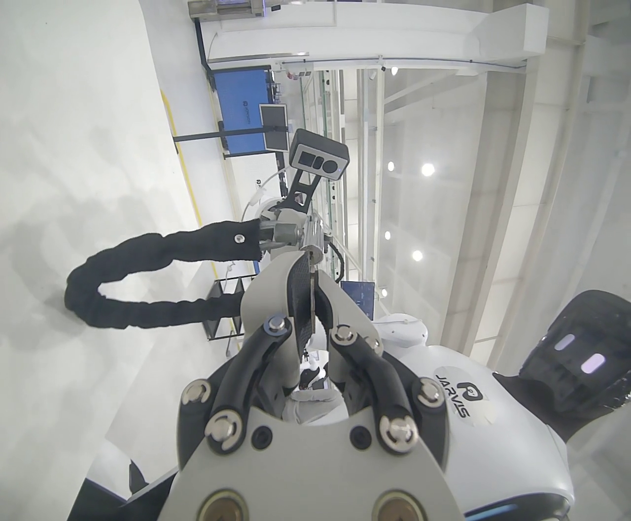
The point at (409, 224) closer than the point at (431, 462)?
[1] Yes [2] No
=> [2] No
The point at (418, 471) closer than the point at (453, 121)?
[1] No [2] Yes
=> [2] Yes
The point at (202, 83) closer than the point at (266, 137)?
[1] No [2] Yes
=> [1] No
Estimate, in the real 3D scene, the distance from the point at (266, 137) to the point at (433, 437).
[1] 0.6m [2] 5.3m [3] 2.5m [4] 1.2m
=> [3] 2.5m
